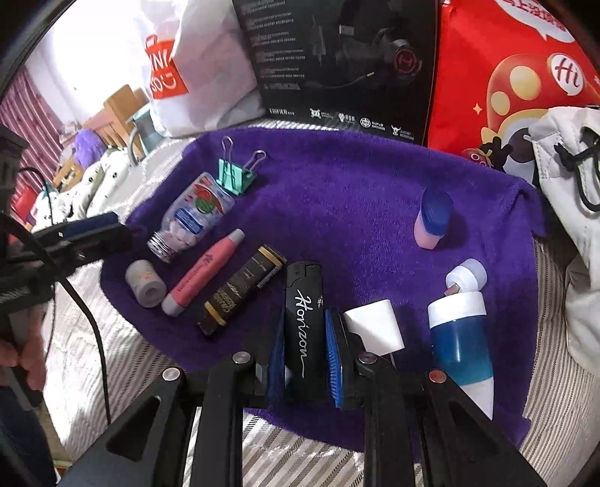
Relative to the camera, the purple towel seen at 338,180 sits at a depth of 0.19 m.
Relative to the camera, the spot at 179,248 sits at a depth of 0.17 m.
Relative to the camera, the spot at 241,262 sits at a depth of 0.17 m.
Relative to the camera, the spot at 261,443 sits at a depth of 0.11 m.
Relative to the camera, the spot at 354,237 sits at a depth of 0.16 m.
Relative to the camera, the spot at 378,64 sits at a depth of 0.15 m.
